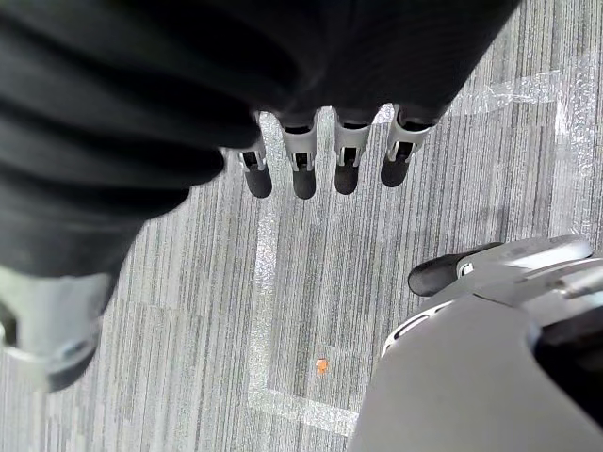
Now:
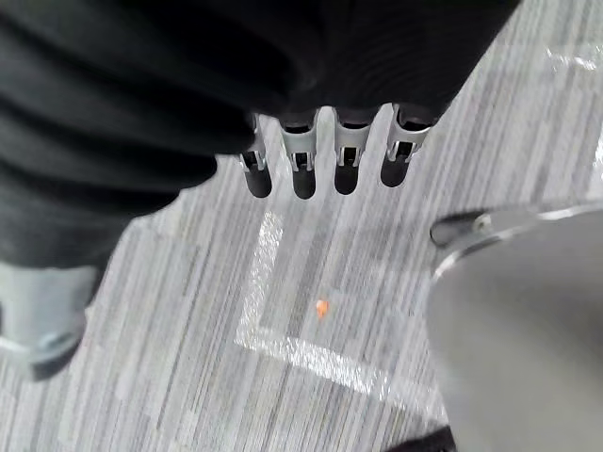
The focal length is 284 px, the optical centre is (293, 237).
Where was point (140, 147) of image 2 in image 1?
on the gripper
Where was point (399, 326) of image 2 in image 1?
hidden
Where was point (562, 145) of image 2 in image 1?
[518, 182]
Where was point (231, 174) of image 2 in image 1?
[218, 246]
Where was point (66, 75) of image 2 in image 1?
on the gripper
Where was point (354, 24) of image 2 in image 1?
on the gripper
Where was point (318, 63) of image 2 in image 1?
on the gripper
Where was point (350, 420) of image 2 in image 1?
out of view
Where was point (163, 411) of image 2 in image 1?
out of view
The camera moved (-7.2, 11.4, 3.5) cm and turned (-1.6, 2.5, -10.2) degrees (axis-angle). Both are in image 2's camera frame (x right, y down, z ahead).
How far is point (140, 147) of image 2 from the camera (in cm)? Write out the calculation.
In image 1: it moves with the camera, so can't triangulate
Estimated depth ≈ 8.6 cm
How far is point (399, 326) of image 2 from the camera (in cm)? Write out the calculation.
In image 1: hidden, so can't triangulate
Estimated depth ≈ 52.3 cm
